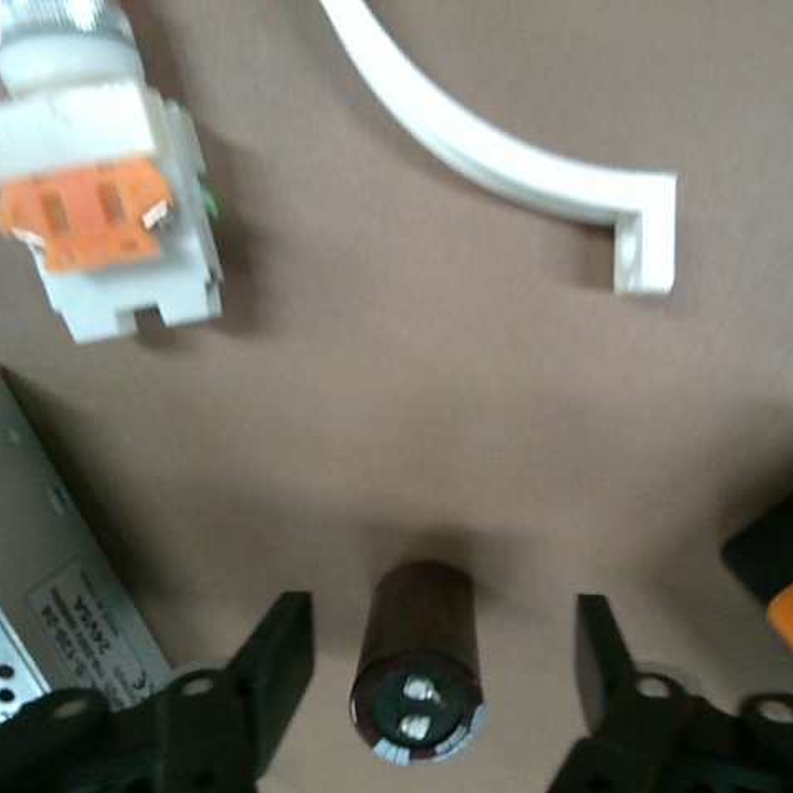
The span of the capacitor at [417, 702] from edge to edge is 2.6 centimetres.
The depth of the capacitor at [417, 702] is 13.4 centimetres.
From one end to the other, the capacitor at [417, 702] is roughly 5.0 centimetres.
